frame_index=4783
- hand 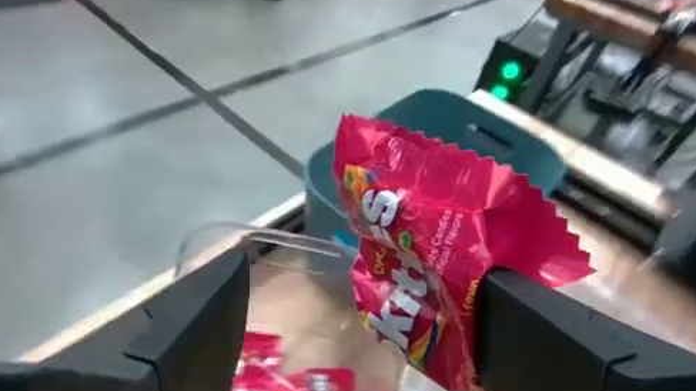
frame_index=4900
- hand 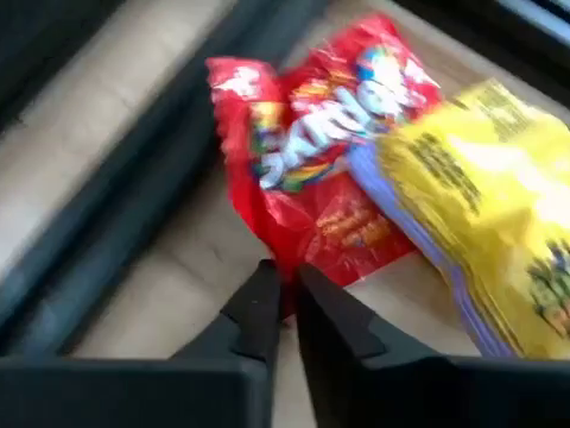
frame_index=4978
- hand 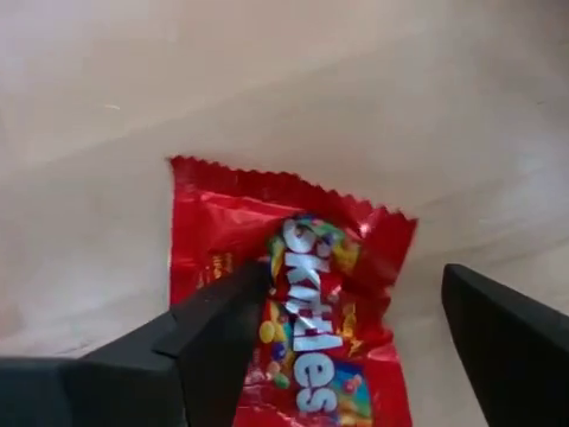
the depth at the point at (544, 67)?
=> 3.7 inches
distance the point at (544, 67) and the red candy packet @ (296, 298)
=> 3.5 inches
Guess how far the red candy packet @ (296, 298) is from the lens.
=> 4.0 inches
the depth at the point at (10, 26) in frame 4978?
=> 4.4 inches
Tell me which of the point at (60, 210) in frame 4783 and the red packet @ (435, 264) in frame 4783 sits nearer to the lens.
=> the red packet @ (435, 264) in frame 4783
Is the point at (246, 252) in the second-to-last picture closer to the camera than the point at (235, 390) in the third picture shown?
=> no
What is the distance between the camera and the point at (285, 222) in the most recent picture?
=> 4.0 inches
